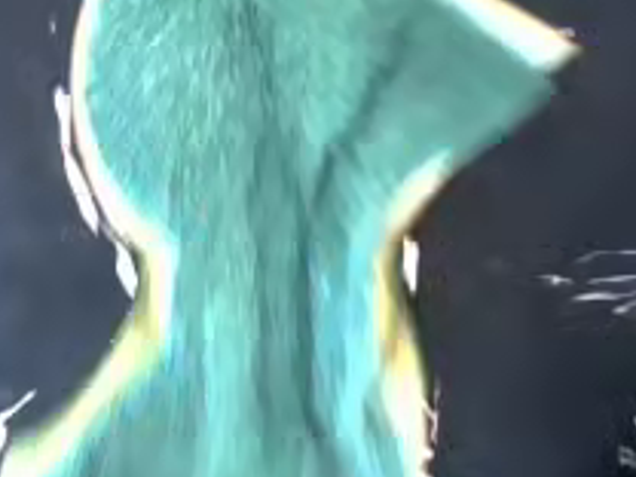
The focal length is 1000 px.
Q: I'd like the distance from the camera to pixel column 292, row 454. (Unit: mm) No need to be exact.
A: 160
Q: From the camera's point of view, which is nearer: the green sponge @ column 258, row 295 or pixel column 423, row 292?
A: green sponge @ column 258, row 295
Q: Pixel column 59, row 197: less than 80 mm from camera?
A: No
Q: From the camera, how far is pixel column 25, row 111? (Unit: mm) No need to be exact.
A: 167
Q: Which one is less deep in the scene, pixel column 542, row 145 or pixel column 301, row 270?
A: pixel column 301, row 270
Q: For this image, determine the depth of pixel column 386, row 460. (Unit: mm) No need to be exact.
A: 162
